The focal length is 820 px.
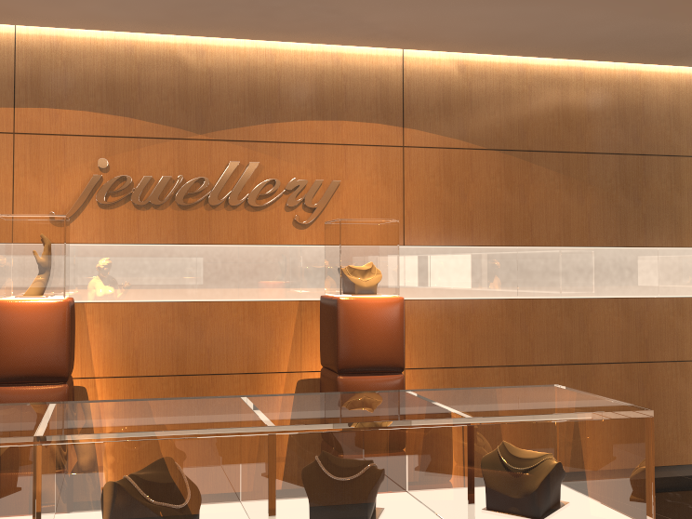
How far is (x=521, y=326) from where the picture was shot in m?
6.46

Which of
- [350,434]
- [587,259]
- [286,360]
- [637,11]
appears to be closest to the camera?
[350,434]

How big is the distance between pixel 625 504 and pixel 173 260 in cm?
378

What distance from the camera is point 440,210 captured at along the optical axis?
6289 millimetres

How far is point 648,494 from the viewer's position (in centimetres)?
272

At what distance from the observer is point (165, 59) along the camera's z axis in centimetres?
574

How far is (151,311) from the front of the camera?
18.7ft

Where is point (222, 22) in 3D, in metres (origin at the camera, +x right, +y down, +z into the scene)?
(-0.82, -1.57, 5.40)

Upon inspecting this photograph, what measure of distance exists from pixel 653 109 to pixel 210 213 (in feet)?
12.1

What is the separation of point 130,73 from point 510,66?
9.51ft

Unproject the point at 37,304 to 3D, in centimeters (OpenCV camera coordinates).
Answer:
(-180, 26, 473)

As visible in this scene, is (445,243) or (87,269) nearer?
(87,269)

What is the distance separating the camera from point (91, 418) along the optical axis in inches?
98.2

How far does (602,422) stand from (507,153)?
4018 mm

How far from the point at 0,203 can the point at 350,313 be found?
2466 mm

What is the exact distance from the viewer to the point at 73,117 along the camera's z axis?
5.57 m

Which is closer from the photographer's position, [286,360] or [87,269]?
[87,269]

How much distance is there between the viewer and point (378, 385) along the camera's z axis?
5.28 meters

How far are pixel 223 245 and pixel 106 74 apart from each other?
1.44 meters

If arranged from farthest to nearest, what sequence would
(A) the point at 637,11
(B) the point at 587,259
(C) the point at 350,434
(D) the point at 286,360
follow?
(B) the point at 587,259, (D) the point at 286,360, (A) the point at 637,11, (C) the point at 350,434

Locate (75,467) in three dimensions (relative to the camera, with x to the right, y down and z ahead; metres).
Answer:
(-0.74, 0.57, 2.24)

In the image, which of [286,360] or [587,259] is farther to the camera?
[587,259]

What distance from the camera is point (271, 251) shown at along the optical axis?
5936 mm
